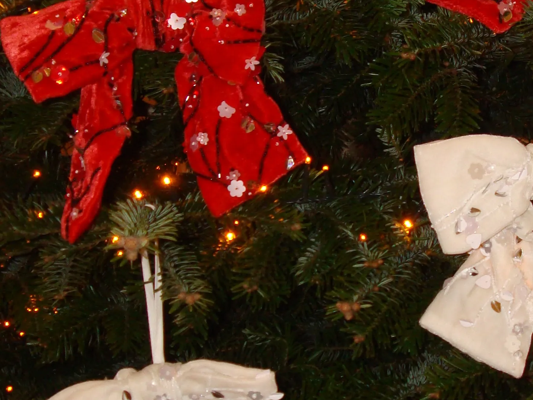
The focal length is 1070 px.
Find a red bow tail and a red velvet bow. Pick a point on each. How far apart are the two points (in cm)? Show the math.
Red bow tail: at (88, 69), depth ≈ 50.6 cm
Red velvet bow: at (202, 83), depth ≈ 52.5 cm
Offset in the image plane ≈ 5.2 cm
Depth offset = 52.5 − 50.6 = 1.9 cm
Straight-line distance = √(offset in the image plane² + depth offset²) = √(5.2² + 1.9²) = 5.5 cm
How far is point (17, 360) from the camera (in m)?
0.652
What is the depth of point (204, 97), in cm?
52.4
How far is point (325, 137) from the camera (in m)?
0.651
